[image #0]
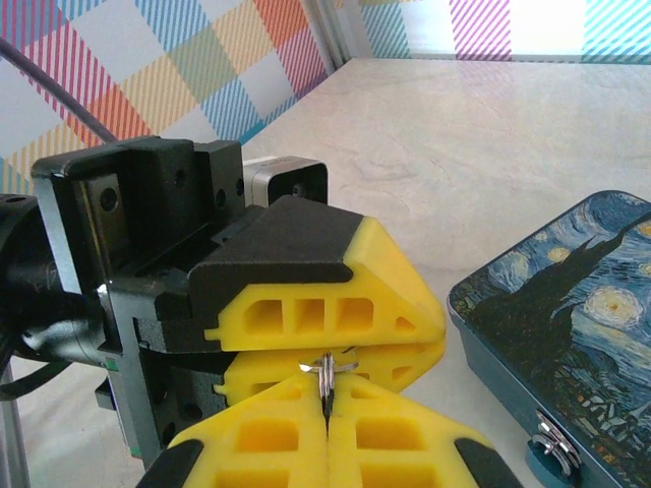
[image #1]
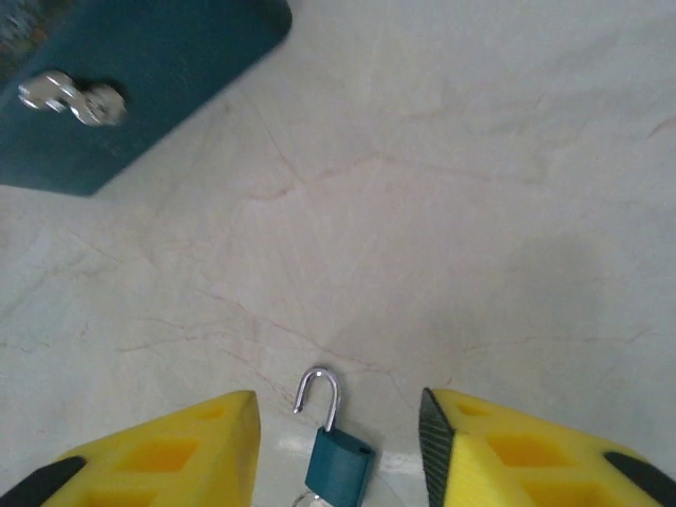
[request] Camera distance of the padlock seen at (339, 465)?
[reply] Looks like 159mm.
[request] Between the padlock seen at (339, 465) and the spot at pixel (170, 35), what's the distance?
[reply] Just about 180mm.
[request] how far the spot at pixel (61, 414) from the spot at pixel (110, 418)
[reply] Estimated: 46mm.
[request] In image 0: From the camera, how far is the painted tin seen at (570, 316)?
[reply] Approximately 201mm.
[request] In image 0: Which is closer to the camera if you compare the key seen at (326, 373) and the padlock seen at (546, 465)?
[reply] The key is nearer.
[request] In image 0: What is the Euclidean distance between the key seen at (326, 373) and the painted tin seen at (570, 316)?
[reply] approx 170mm
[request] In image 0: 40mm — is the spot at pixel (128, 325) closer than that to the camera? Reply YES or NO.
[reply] NO
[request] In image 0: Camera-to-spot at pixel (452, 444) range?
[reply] It's roughly 62mm from the lens.
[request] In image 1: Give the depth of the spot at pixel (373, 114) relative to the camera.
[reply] Maybe 169mm.
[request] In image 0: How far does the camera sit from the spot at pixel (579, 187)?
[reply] Close to 346mm.
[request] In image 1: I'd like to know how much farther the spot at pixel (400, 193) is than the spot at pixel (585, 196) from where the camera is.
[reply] I'd say 28mm.
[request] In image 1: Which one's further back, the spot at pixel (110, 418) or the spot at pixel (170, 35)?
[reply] It would be the spot at pixel (110, 418).
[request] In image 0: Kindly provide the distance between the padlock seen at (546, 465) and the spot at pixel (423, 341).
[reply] My estimate is 155mm.
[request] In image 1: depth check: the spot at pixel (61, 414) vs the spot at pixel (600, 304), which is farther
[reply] That's the spot at pixel (61, 414).
